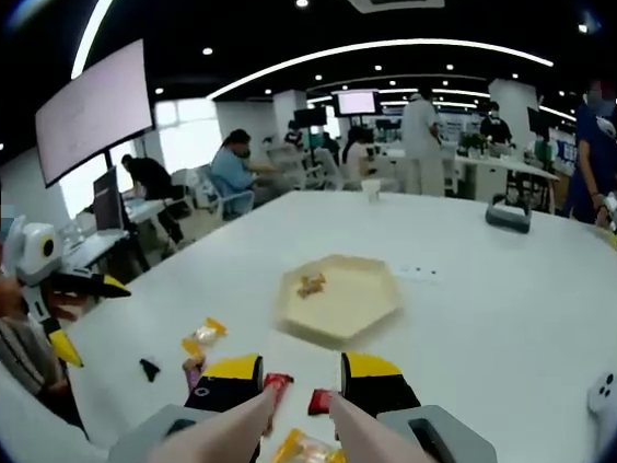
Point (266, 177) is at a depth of 220 cm.
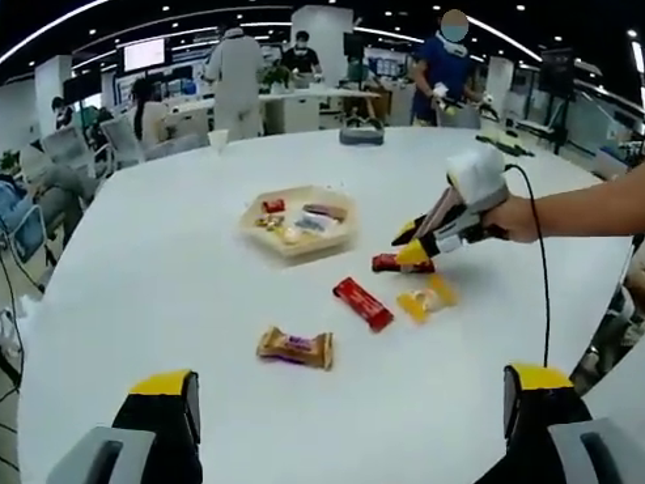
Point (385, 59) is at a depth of 485 cm.
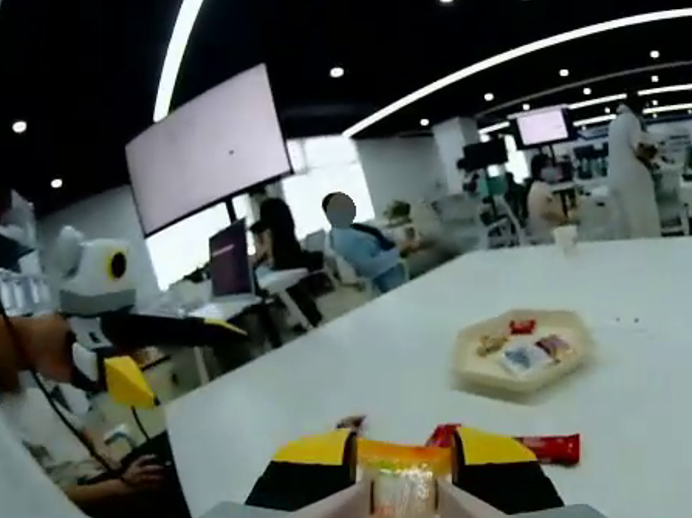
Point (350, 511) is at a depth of 7 cm.
